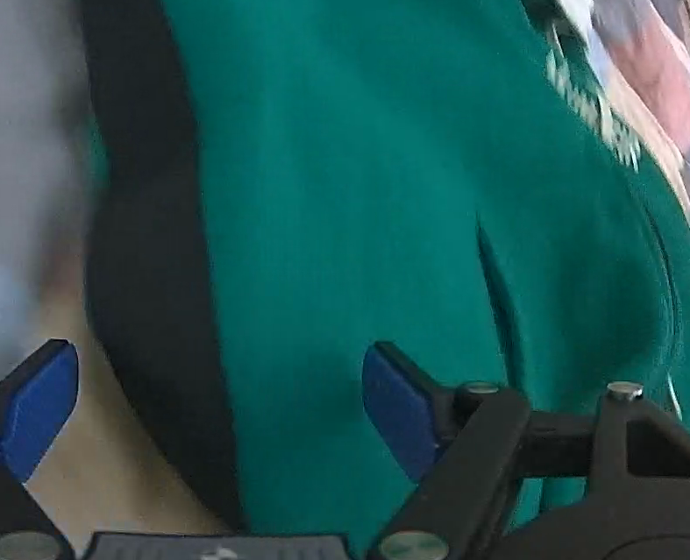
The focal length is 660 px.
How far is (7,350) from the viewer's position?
0.526 feet

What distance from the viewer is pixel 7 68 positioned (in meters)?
0.19

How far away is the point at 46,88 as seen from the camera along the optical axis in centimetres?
19.6

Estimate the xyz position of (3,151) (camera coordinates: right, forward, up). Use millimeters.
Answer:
(-103, 179, 38)

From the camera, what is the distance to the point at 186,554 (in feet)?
0.21

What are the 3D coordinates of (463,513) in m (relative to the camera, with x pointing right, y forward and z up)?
(0.015, 0.075, -0.028)

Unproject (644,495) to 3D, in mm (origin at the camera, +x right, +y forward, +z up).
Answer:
(38, 74, -27)

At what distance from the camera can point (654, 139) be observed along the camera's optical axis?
2.949ft

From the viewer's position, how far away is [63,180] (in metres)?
0.19

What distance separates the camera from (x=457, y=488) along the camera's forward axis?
80 mm

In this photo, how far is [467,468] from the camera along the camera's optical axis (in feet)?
0.28

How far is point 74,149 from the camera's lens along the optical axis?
0.651 ft
